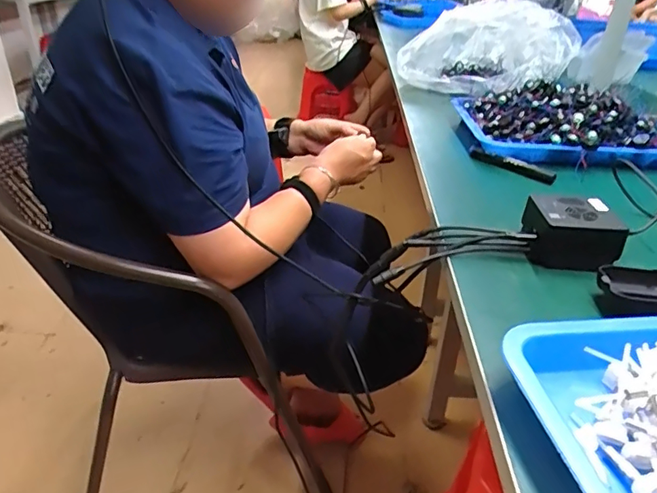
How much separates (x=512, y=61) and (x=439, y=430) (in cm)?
92.3

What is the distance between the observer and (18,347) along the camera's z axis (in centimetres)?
152.2

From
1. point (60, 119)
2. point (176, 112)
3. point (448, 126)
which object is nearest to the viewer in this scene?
point (176, 112)

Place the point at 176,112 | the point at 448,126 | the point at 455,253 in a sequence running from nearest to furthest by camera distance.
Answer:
the point at 455,253 < the point at 176,112 < the point at 448,126

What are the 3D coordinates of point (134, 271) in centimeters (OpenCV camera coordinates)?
(-26.3, 3.3, 69.3)

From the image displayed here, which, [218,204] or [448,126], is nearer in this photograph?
[218,204]

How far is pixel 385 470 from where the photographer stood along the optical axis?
116.2 centimetres

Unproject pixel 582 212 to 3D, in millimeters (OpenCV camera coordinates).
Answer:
(253, -33, 510)

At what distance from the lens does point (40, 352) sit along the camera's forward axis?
5.156ft

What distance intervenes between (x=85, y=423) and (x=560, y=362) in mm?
1347

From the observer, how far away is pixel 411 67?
118.8cm

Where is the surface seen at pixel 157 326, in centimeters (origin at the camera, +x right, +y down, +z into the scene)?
(-26.9, 12.7, 80.8)

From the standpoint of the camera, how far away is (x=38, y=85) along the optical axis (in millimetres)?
706

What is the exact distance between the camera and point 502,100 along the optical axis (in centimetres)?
88.3

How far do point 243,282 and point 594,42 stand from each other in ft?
3.454

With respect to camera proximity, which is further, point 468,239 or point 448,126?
point 448,126

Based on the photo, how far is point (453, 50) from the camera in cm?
127.8

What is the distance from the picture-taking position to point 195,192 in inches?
25.64

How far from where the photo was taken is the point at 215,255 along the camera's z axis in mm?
726

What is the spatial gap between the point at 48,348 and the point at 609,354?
1617 millimetres

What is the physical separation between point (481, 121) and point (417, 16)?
190.0 cm

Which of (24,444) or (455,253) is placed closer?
(455,253)

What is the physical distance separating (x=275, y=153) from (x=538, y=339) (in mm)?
744
